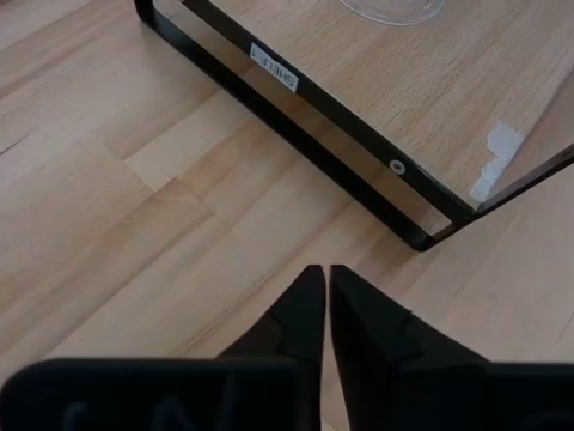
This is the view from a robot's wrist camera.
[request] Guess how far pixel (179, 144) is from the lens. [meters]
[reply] Roughly 0.196 meters.
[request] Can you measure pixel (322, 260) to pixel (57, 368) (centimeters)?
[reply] Roughly 15.2 centimeters.
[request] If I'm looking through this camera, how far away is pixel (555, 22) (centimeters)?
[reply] Roughly 20.1 centimeters.
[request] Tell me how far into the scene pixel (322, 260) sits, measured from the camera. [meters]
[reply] Roughly 0.183 meters.
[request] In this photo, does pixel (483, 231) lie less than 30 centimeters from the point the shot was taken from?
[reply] Yes.
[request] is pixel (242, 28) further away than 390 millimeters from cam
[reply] No.
